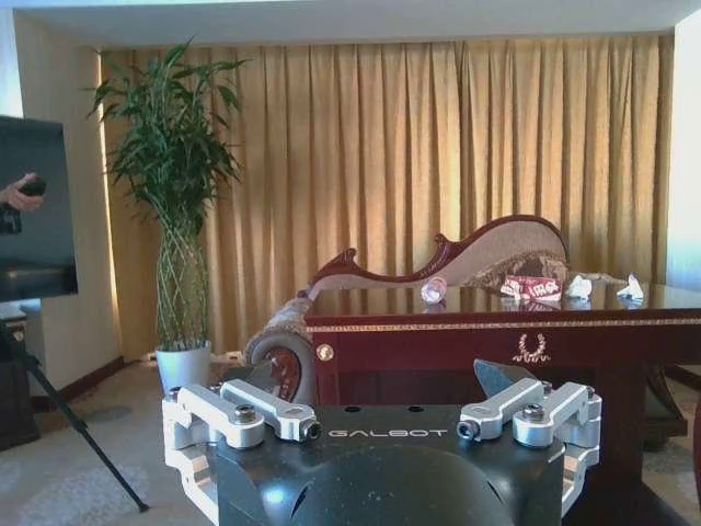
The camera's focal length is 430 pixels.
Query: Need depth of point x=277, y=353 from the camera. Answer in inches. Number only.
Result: 72.1
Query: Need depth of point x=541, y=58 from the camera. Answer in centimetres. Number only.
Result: 315.1
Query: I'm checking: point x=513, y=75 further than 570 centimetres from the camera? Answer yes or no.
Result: No.
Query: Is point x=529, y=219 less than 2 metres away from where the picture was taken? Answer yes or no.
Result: No.
